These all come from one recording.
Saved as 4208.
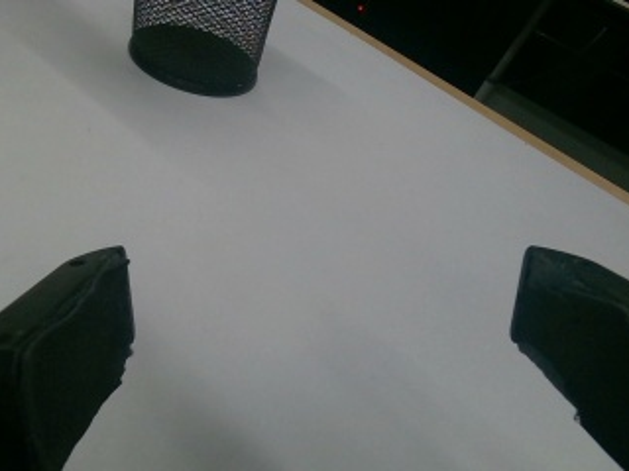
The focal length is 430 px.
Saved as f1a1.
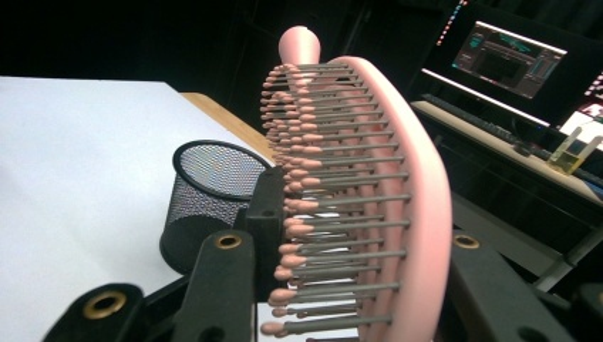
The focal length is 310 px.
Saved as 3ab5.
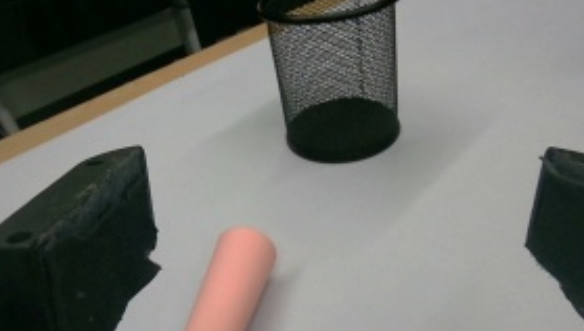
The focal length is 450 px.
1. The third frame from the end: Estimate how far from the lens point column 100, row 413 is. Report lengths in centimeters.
12 centimeters.
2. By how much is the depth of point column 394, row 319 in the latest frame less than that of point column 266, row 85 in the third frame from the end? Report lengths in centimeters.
10 centimeters.
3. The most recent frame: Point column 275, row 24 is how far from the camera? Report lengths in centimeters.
27 centimeters.
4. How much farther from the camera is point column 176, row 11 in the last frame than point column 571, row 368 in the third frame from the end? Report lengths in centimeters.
178 centimeters.
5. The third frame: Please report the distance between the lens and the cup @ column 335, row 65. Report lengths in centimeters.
27 centimeters.
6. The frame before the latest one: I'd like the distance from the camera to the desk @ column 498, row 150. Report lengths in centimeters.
102 centimeters.
